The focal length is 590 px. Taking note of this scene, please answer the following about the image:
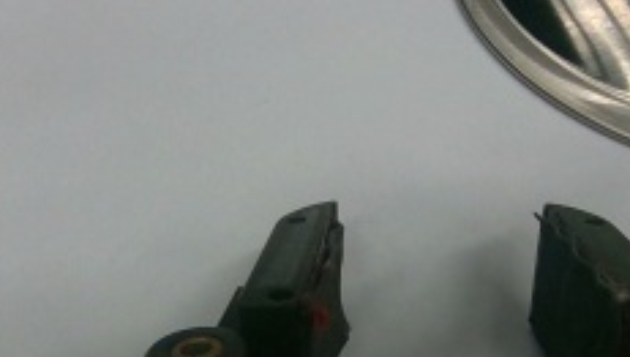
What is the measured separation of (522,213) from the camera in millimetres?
119

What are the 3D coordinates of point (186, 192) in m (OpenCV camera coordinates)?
(-0.027, 0.003, 0.131)

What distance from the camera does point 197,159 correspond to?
0.448ft

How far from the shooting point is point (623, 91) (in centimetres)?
13.2

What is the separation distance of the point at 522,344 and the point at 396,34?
0.09m

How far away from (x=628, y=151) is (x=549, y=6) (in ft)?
0.15

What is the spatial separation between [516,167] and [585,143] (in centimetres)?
1.7

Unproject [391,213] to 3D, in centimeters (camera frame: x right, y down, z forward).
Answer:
(1.6, 0.7, 12.3)

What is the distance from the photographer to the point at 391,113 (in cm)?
13.9

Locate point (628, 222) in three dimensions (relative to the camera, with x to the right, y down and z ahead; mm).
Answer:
(65, 9, 115)

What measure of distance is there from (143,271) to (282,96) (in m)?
0.05

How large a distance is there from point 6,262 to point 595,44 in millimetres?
140

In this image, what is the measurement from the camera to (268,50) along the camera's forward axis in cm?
15.5

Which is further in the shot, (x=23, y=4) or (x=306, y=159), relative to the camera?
(x=23, y=4)

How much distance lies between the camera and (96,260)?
0.12 meters

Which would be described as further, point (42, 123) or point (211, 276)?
point (42, 123)

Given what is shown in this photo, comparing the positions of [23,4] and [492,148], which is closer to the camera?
[492,148]

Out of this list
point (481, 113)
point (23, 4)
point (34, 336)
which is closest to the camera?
point (34, 336)

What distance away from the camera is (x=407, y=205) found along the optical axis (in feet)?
0.41

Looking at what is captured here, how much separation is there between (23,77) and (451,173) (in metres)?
0.11

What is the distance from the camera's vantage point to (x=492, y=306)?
10.8cm

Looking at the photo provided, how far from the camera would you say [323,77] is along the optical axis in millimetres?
148

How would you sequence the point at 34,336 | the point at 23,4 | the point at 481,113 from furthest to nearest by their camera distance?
the point at 23,4
the point at 481,113
the point at 34,336
